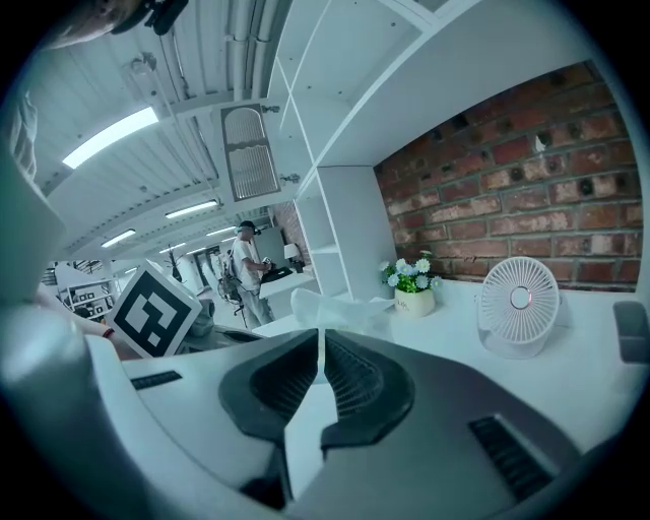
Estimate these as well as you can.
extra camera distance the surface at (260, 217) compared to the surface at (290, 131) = 282 centimetres
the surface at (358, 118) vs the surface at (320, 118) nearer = The surface at (358, 118)
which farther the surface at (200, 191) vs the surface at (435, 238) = The surface at (200, 191)
